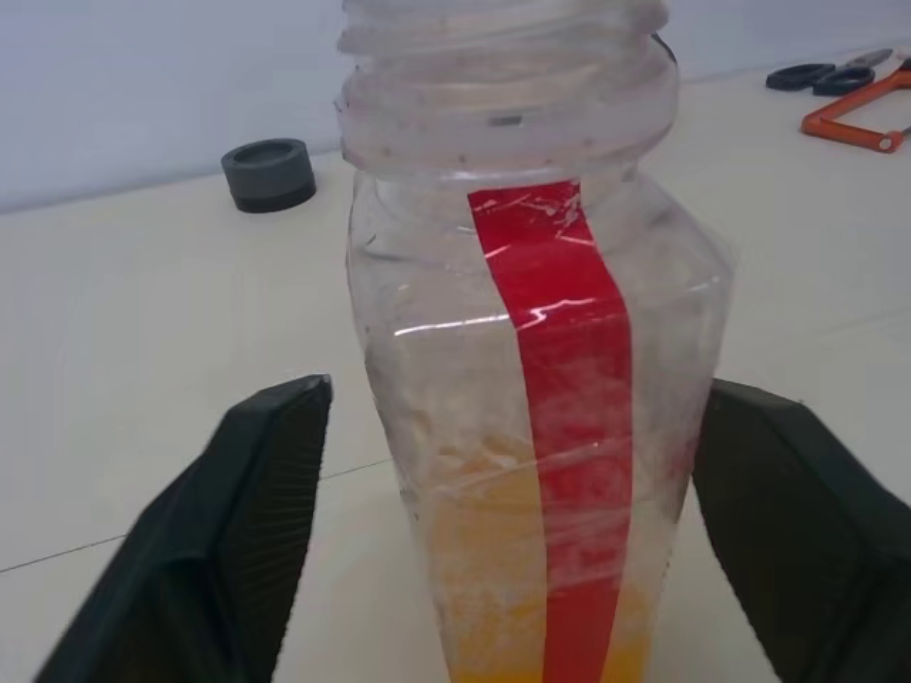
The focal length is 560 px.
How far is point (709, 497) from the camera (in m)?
0.082
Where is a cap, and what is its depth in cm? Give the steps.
Location: (266, 171)
Opposite edges: (230, 186), (310, 165)
Size in the image = √((310 - 230)² + (186 - 165)²) = 83 px
Actual size ≈ 5.9 cm
Distance = focal length × actual size / size in the image = 560 × 5.9 / 83 = 39.8 cm
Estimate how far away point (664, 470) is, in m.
0.079
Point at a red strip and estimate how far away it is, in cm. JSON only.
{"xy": [587, 454], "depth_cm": 6.9}
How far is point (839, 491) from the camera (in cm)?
6.3
